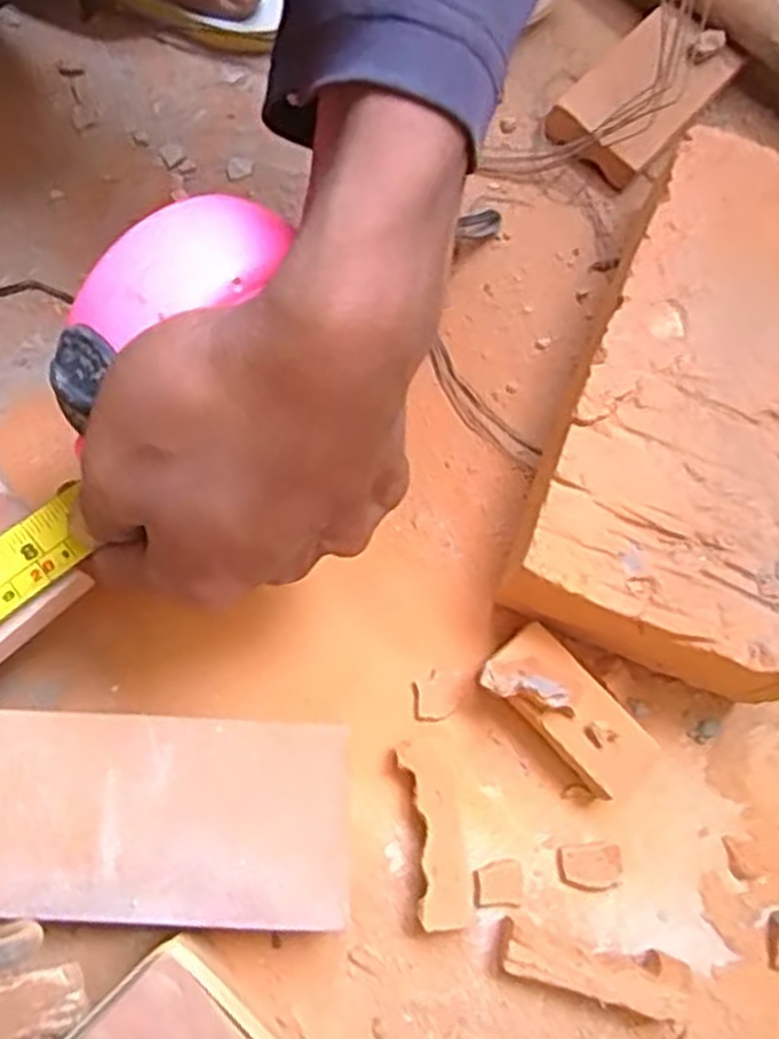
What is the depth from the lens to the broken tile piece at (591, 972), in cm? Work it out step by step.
Opposite edges: (501, 938), (686, 1012)
Real span across the view: about 6.5 cm
Apparent span = sqrt((686 - 501)^2 + (1012 - 938)^2) = 199 px
Focal length: about 880 px
Distance = focal length * real span / apparent span = 880 * 6.5 / 199 = 28.7 cm
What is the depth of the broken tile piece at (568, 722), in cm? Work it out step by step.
Opposite edges: (502, 645), (640, 784)
Real span across the view: about 6.8 cm
Apparent span = sqrt((640 - 502)^2 + (784 - 645)^2) = 196 px
Distance = focal length * real span / apparent span = 880 * 6.8 / 196 = 30.5 cm
